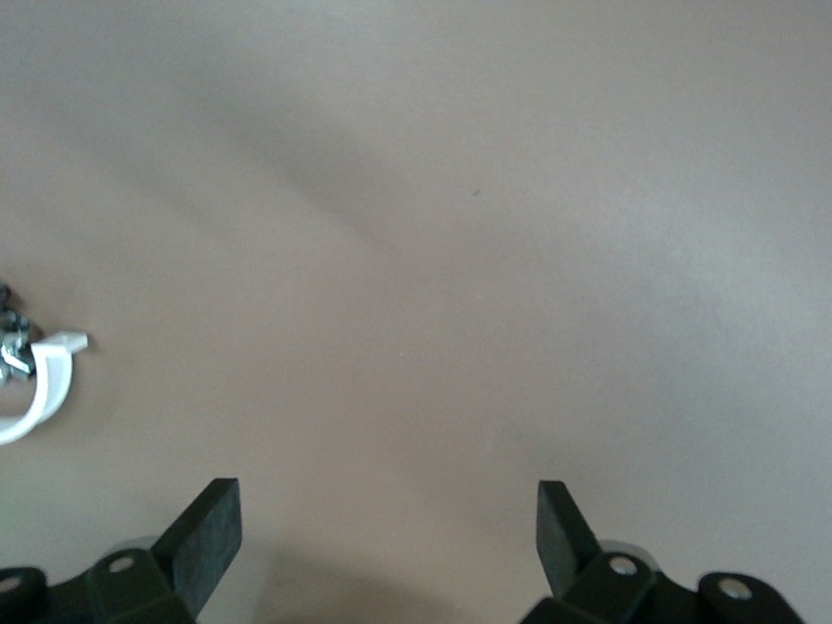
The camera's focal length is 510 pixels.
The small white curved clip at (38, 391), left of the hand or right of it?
left

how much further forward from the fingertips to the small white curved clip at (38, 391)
204 millimetres

